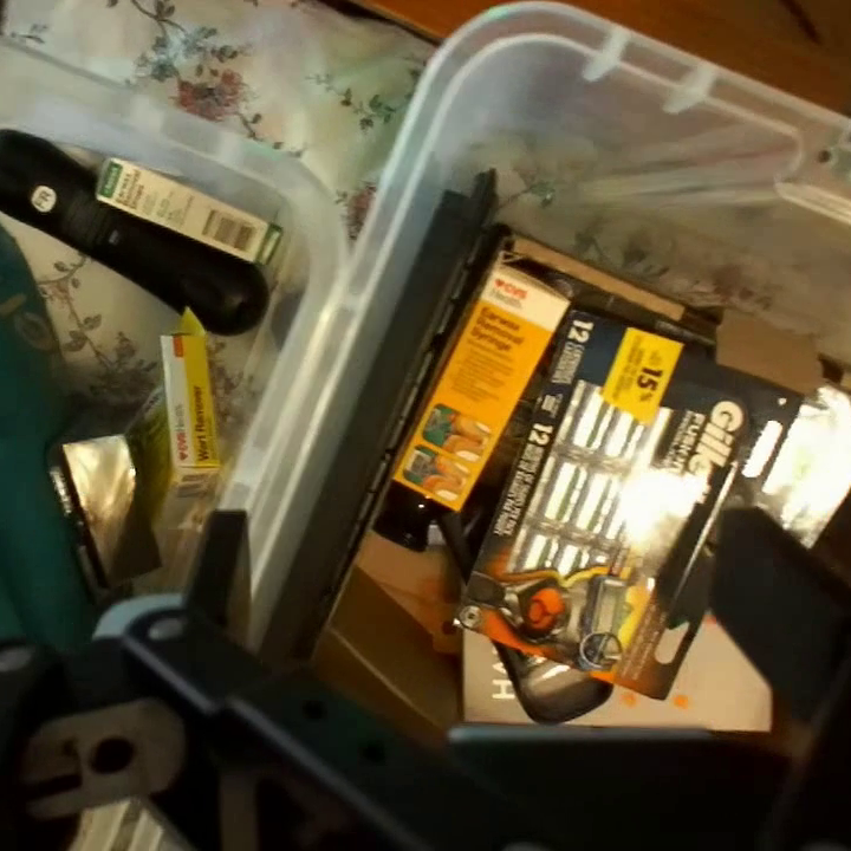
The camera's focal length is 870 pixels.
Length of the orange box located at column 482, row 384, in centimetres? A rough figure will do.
Around 13 centimetres
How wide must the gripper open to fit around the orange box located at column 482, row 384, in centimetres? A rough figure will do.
Around 5 centimetres
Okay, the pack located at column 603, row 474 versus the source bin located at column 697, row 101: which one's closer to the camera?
The source bin
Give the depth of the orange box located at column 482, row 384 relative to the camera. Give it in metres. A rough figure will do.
Around 0.47 metres
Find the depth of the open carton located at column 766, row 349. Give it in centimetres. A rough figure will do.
Around 43 centimetres
